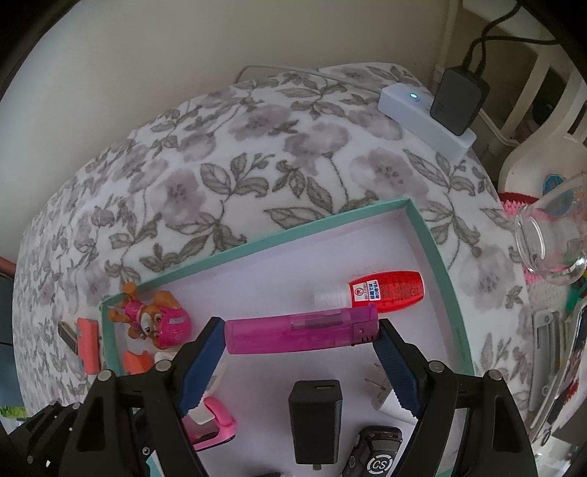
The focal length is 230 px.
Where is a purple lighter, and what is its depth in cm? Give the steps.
Pixel: (301, 330)
Edge pixels: (300, 313), (304, 351)
Size in the image = √((304 - 300)² + (351 - 313)²) = 38 px
Real size ≈ 1.9 cm
Depth = focal length × real size / size in the image = 230 × 1.9 / 38 = 11.5 cm
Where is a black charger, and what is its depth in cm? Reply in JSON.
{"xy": [316, 420], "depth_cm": 10.2}
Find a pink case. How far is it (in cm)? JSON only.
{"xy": [211, 428], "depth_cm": 14.0}
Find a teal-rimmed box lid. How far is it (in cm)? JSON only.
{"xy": [437, 257], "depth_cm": 13.6}
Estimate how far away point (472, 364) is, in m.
0.11
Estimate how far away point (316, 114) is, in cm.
22.1
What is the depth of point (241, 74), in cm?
27.4
